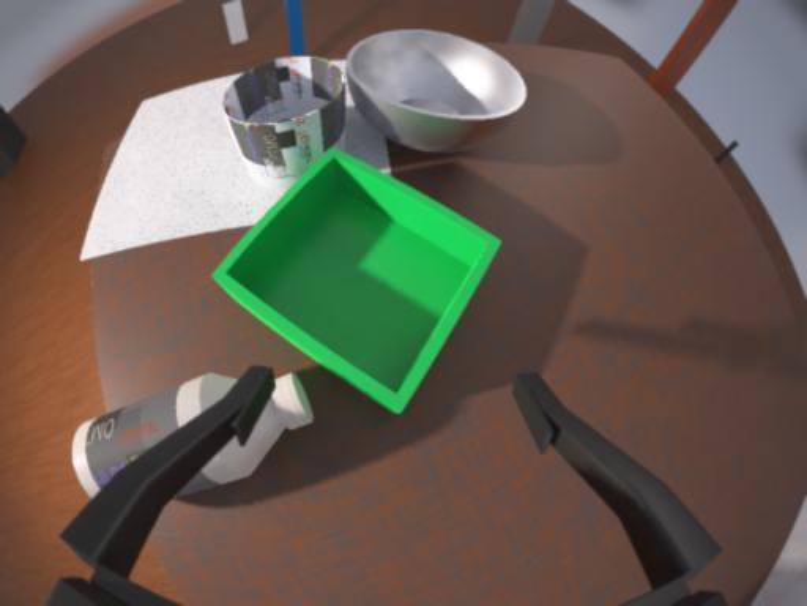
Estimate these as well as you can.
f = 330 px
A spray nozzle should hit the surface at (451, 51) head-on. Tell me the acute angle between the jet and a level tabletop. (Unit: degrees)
8

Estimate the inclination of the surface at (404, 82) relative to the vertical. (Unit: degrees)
45

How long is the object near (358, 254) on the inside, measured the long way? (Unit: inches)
4.9

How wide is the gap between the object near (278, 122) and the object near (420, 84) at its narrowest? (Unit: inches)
0.2

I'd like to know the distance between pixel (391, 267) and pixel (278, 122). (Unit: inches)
7.6

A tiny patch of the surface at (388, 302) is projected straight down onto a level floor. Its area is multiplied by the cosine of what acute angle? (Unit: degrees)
0

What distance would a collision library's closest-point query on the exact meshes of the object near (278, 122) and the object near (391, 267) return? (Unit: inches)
0.4

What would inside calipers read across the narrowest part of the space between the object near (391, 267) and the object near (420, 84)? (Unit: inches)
1.6

